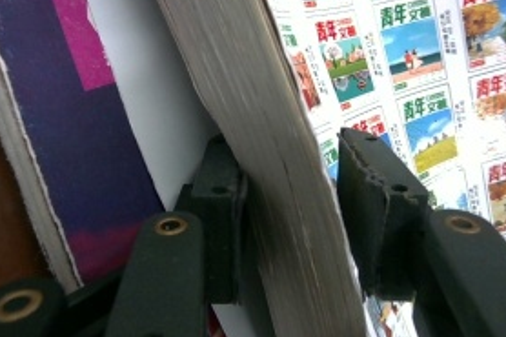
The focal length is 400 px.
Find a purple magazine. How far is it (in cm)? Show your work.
Pixel: (102, 197)
Opposite edges: (16, 99), (108, 66)
Size in pixels = √((108 - 16)² + (99 - 66)²) = 98 px
Actual size ≈ 2.2 cm
Depth = focal length × actual size / size in pixels = 400 × 2.2 / 98 = 9.0 cm
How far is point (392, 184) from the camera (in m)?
0.078
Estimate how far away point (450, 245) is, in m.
0.064
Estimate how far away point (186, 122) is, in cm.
9.0
